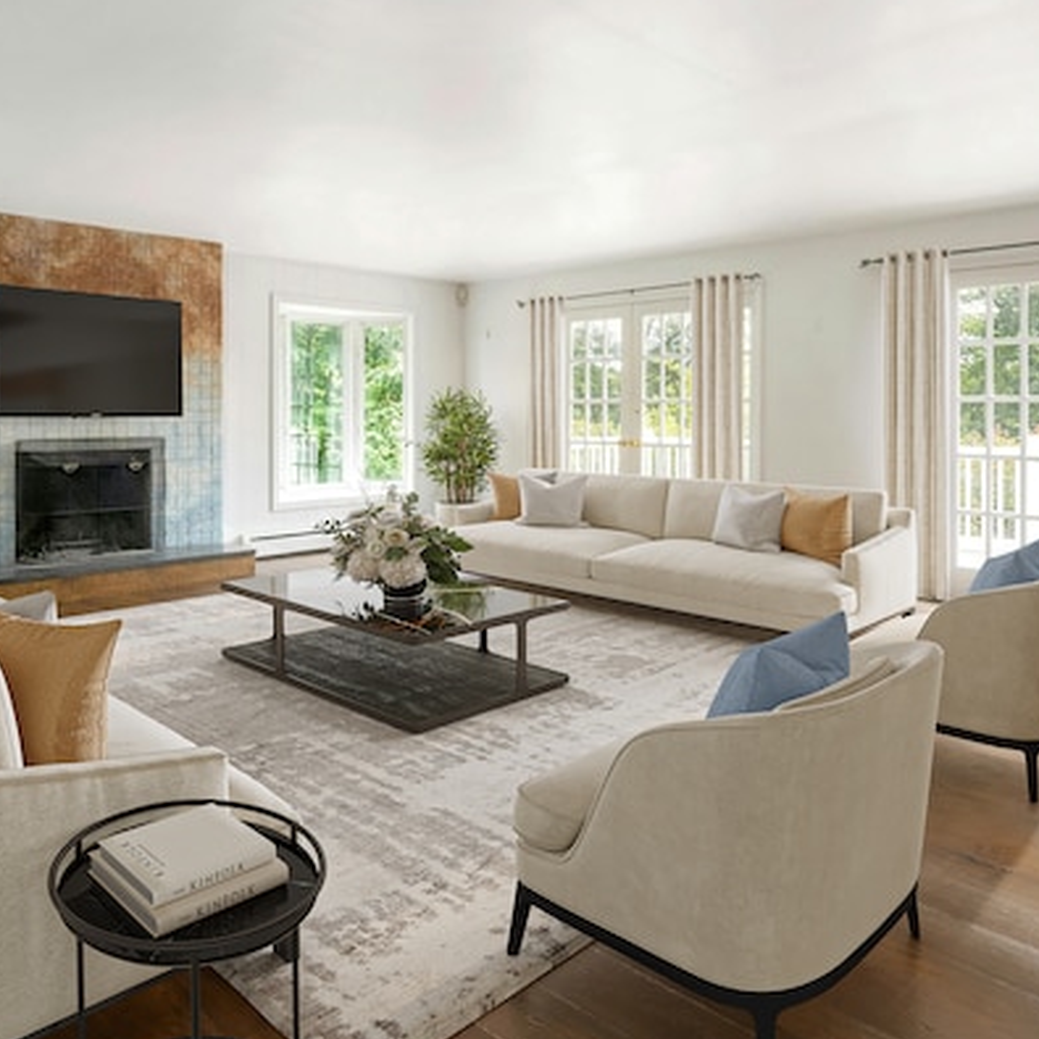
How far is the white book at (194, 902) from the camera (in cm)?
154.9
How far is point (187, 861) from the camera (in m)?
1.594
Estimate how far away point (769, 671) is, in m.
1.891
